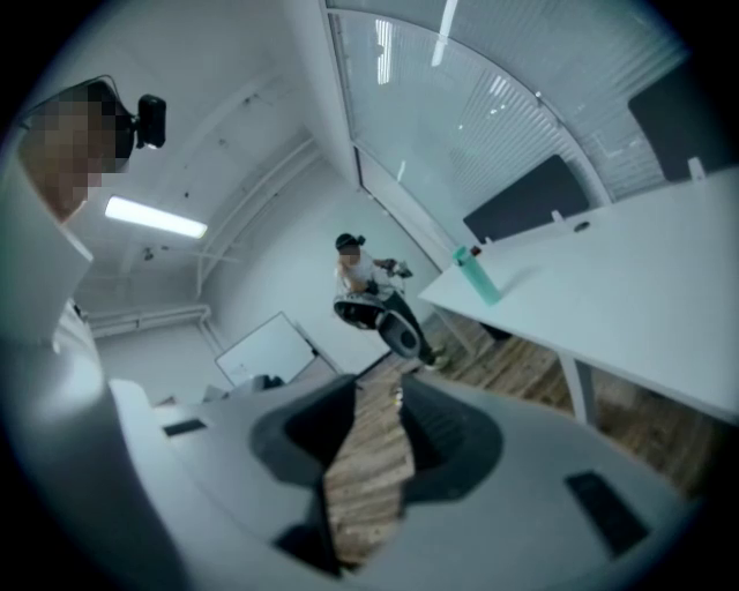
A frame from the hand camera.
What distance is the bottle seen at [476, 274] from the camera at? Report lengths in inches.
20.5 inches.

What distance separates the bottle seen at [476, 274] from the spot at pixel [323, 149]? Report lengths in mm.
3108 millimeters.

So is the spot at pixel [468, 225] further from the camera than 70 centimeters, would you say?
Yes.

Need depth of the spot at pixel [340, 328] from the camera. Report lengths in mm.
2902 millimeters.

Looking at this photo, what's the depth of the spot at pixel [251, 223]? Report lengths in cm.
281.7 centimeters.

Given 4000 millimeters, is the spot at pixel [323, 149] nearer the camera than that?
Yes.

